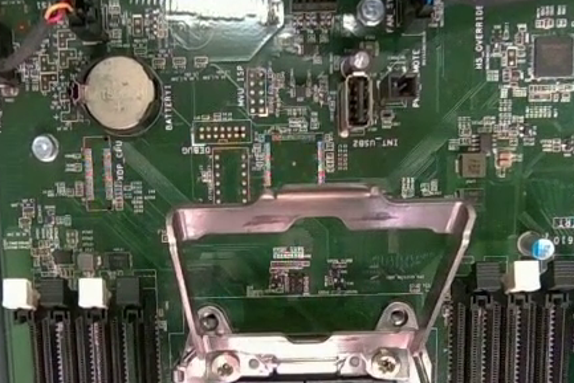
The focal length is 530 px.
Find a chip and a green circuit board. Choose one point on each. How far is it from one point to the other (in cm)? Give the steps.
Chip: pixel (554, 60), depth: about 14.8 cm
Green circuit board: pixel (495, 106), depth: about 15.0 cm
Gap in the image plane: about 2.1 cm
Depth gap = 15.0 - 14.8 = 0.2 cm
Distance = sqrt(gap in the image plane^2 + depth gap^2) = sqrt(2.1^2 + 0.2^2) = 2.1 cm
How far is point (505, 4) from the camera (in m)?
0.15
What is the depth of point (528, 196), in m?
0.15
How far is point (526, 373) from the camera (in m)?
0.15
